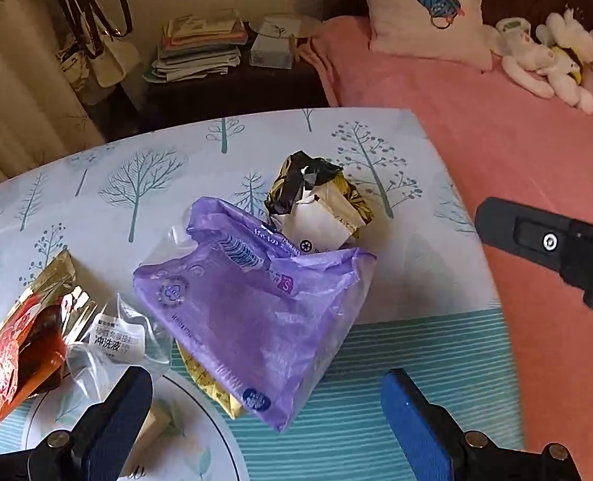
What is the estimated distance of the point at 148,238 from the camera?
0.880ft

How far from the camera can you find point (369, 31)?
0.719m

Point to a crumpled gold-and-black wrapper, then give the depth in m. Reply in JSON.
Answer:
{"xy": [317, 204], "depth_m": 0.221}

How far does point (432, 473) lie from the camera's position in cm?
6.6

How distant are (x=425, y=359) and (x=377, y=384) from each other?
41 millimetres

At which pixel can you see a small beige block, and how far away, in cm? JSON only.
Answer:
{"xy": [154, 425], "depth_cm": 17.2}

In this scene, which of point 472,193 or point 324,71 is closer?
point 472,193

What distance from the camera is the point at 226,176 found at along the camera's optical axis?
304mm

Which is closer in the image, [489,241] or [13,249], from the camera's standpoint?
[489,241]

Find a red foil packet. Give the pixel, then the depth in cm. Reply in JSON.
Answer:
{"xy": [28, 338], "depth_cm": 17.9}

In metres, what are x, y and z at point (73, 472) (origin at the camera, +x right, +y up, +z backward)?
(-0.055, -0.057, -0.050)

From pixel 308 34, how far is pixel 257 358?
0.884 metres

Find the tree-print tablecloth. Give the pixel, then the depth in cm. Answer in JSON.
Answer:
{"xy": [357, 480], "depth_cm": 16.6}

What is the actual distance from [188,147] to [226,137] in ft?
0.139

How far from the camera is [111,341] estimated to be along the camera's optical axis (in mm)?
182

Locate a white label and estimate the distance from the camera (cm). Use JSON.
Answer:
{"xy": [117, 341], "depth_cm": 18.4}

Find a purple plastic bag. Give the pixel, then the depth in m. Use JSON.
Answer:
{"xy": [251, 312], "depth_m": 0.170}

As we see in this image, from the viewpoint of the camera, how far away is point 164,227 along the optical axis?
27.4cm

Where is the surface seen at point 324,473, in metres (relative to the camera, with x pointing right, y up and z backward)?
(0.022, -0.149, -0.169)

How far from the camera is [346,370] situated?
20.8 cm

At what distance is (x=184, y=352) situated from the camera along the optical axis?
7.51 inches

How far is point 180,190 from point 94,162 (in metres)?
0.146

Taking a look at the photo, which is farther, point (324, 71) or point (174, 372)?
point (324, 71)
